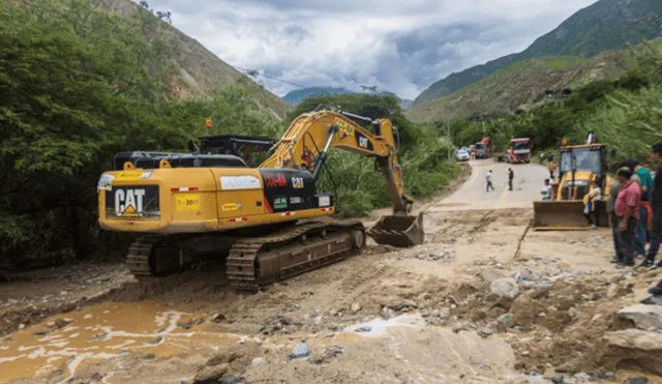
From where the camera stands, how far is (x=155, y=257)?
7.87 m

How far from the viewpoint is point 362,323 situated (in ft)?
18.2

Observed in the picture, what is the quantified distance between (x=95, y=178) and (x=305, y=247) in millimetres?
5758

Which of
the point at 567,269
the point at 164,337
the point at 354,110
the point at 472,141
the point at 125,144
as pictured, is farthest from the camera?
the point at 472,141

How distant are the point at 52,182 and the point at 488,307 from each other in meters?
8.99

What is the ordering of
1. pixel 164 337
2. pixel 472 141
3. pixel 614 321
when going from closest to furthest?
pixel 614 321 → pixel 164 337 → pixel 472 141

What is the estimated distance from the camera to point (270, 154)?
8820 millimetres

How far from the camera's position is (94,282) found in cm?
948

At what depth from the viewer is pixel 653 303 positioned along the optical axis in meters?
4.19

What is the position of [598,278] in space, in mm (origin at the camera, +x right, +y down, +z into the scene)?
(3396, 1104, 6066)

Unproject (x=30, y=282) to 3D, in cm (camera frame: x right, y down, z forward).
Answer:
(-605, 181, 962)

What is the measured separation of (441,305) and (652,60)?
1556 centimetres

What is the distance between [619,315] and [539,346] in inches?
28.1

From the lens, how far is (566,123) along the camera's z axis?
4884 centimetres

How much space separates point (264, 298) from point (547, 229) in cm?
818

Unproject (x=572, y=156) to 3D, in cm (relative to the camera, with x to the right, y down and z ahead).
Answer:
(683, -99, 1351)

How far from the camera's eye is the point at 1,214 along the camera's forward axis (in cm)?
854

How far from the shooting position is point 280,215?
25.3ft

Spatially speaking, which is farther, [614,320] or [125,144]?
[125,144]

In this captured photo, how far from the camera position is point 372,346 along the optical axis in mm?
4707

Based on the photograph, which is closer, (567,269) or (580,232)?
(567,269)

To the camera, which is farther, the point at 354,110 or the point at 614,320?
the point at 354,110

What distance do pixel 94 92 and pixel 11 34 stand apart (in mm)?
1668
